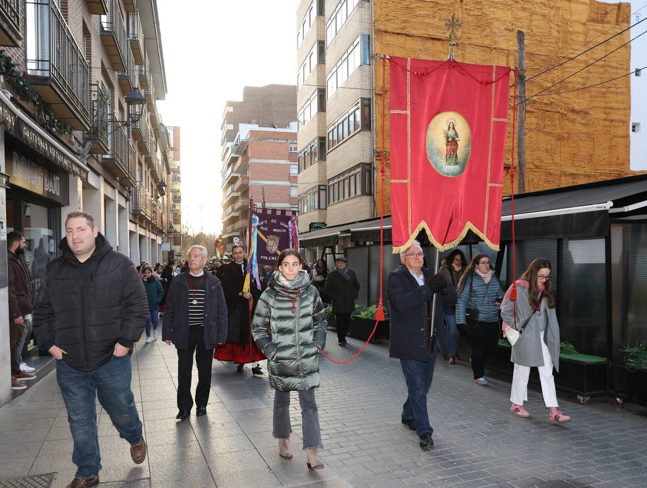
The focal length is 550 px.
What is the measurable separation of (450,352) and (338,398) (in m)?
2.93

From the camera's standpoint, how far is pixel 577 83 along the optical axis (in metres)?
28.1

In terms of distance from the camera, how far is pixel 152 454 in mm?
4914

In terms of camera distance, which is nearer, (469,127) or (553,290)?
(469,127)

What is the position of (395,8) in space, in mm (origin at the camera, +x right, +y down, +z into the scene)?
(3380, -11085, 25625)

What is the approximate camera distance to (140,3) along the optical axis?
1056 inches

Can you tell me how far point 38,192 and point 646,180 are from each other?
10.1m

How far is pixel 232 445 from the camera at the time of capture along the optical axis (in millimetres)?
5141

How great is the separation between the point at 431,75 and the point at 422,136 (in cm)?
73

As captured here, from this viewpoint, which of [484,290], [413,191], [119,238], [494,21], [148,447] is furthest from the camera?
[494,21]

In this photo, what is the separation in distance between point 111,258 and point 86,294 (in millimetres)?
331

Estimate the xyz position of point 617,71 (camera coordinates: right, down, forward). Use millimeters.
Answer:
(15651, -9205, 29031)

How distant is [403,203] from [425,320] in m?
1.38

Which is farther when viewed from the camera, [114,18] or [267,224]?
[114,18]

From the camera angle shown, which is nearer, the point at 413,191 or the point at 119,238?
the point at 413,191

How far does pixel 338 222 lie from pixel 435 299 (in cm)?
2407

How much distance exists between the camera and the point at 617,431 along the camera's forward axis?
5652mm

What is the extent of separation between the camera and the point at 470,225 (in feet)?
20.9

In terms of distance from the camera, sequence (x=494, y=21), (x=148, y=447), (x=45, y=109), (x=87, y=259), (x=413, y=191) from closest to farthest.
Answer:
(x=87, y=259) < (x=148, y=447) < (x=413, y=191) < (x=45, y=109) < (x=494, y=21)

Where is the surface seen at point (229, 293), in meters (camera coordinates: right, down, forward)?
(-1.45, 0.77, 8.45)

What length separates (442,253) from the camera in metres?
12.1

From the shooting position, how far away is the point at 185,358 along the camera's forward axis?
6160mm

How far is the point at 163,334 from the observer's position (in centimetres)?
624
